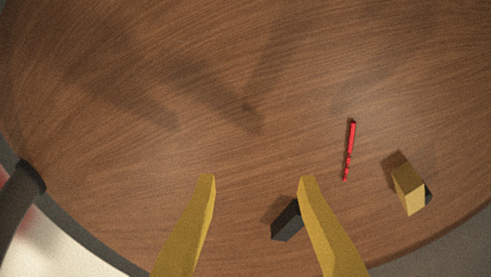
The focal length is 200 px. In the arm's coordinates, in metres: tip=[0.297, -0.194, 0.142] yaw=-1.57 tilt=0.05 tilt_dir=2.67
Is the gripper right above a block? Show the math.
Block: at (287, 222)
Spot straight below the gripper: (257, 144)
Error right in the picture ~ 0.041 m
Error up in the picture ~ -0.096 m
Picture right, in the arm's axes = (cos(yaw), sin(yaw)) = (cos(-1.57), sin(-1.57)) = (0.001, -1.000)
Picture up, in the arm's axes = (-sin(yaw), cos(yaw)) = (1.000, 0.001)
Move = error right * picture right + error up * picture up = 0.041 * (0.001, -1.000) + (-0.096) * (1.000, 0.001) = (-0.096, -0.041) m
New position = tip + move = (0.297, -0.194) + (-0.096, -0.041) = (0.201, -0.235) m
Distance to move = sqrt((-0.096)**2 + (-0.041)**2) = 0.104 m
Lined up (within 0.02 m)? 0.104 >= 0.02, so no
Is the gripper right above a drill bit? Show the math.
Drill bit: at (349, 147)
Spot straight below the gripper: (257, 144)
Error right in the picture ~ 0.089 m
Error up in the picture ~ 0.005 m
Picture right, in the arm's axes = (cos(yaw), sin(yaw)) = (cos(-1.57), sin(-1.57)) = (0.001, -1.000)
Picture up, in the arm's axes = (-sin(yaw), cos(yaw)) = (1.000, 0.001)
Move = error right * picture right + error up * picture up = 0.089 * (0.001, -1.000) + 0.005 * (1.000, 0.001) = (0.005, -0.089) m
New position = tip + move = (0.297, -0.194) + (0.005, -0.089) = (0.302, -0.283) m
Distance to move = sqrt(0.005**2 + (-0.089)**2) = 0.089 m
Lined up (within 0.02 m)? 0.089 >= 0.02, so no
